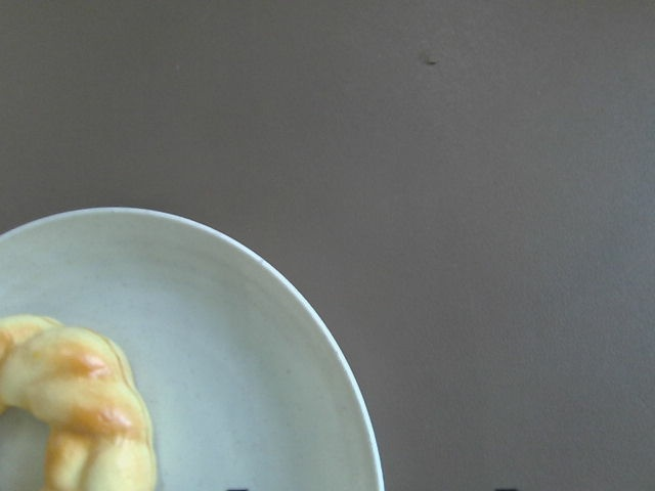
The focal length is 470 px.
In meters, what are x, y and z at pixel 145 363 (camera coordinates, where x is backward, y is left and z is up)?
(-0.196, 0.076, -0.050)

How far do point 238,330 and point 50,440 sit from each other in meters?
0.076

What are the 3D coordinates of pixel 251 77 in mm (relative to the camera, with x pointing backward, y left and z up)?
(-211, 35, 74)

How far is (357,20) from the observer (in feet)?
0.683

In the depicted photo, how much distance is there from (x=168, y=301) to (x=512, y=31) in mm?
182

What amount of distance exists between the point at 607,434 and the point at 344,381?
0.321ft

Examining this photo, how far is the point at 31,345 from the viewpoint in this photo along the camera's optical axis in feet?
0.580

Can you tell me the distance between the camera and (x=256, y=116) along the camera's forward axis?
207 mm

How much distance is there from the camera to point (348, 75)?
0.671 ft

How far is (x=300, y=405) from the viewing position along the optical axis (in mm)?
183

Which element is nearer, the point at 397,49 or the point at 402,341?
the point at 402,341

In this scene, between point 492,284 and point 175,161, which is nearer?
point 492,284

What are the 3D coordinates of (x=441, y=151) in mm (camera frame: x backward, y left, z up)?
(-192, -46, 37)

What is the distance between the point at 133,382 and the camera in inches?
7.43

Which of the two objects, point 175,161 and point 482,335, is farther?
point 175,161

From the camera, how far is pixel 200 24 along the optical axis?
220 mm

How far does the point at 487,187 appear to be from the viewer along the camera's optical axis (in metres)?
0.188

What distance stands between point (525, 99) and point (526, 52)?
1.9 centimetres

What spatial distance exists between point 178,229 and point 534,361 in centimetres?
14.8

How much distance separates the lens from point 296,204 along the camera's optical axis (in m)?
0.198

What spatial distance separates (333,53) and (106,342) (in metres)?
0.154
